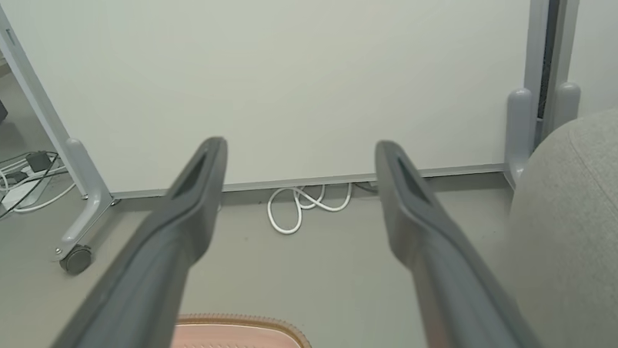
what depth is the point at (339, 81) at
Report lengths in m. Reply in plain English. The point at (339, 81) appears at a camera distance of 0.694 m.
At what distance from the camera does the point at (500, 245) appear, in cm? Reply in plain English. Seen from the camera, the point at (500, 245) lies at a depth of 70.5 cm.
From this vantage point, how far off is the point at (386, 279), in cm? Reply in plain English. In this image, the depth of the point at (386, 279) is roughly 69.8 cm.
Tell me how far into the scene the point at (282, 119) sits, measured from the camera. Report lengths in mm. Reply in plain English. The point at (282, 119) lies at roughly 760 mm from the camera.
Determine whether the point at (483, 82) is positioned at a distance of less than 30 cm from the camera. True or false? False.
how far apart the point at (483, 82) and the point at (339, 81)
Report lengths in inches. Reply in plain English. The point at (483, 82) and the point at (339, 81) sit about 10.2 in from each other.
